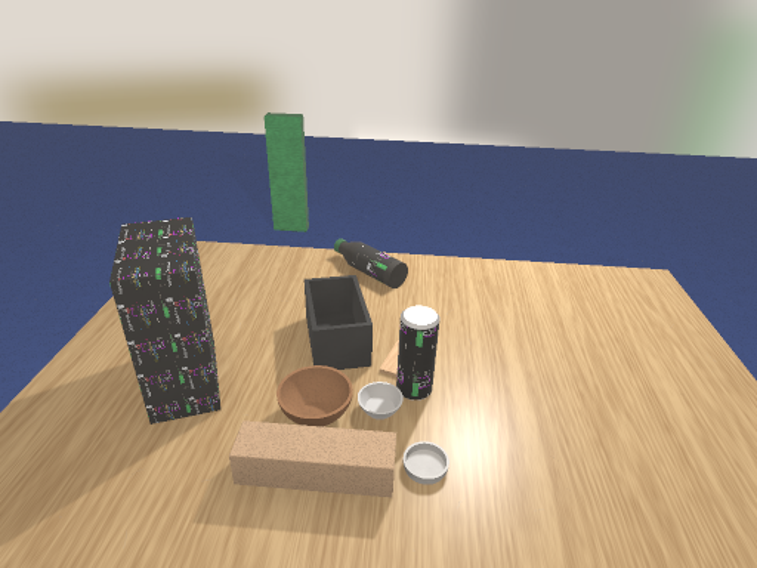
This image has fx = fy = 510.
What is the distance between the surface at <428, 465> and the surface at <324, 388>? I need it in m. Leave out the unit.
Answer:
0.182
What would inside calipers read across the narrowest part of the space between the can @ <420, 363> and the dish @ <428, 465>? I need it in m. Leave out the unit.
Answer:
0.084
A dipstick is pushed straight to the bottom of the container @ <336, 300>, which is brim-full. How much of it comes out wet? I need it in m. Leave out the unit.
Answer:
0.072
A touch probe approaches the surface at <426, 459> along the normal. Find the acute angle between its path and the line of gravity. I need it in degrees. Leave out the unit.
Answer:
1
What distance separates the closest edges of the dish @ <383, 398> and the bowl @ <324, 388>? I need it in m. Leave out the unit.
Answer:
0.013
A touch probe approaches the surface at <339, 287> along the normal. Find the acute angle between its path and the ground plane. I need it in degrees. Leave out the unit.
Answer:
0
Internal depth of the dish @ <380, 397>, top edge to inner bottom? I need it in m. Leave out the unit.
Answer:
0.017
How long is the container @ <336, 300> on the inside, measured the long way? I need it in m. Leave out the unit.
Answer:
0.133
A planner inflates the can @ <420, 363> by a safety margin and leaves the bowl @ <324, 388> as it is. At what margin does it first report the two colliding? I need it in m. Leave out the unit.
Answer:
0.072
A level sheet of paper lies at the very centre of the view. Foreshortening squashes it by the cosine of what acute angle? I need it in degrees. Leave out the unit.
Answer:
59
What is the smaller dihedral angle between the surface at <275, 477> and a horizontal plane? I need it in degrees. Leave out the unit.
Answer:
90
